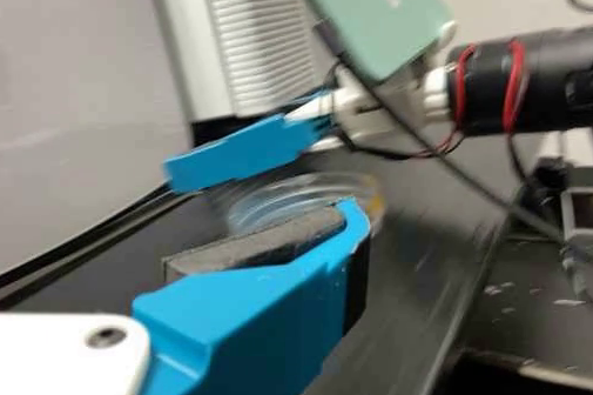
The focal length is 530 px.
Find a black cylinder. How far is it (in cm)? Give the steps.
Position in the image: (563, 101)
Opposite edges: (532, 33), (539, 130)
Apparent span = √((539 − 532)² + (130 − 33)²) = 97 px
Real span ≈ 5.2 cm
Distance = focal length × real span ÷ apparent span = 530 × 5.2 ÷ 97 = 28.4 cm
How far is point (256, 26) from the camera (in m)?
0.509
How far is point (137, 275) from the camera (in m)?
0.308
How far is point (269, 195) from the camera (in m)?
0.350
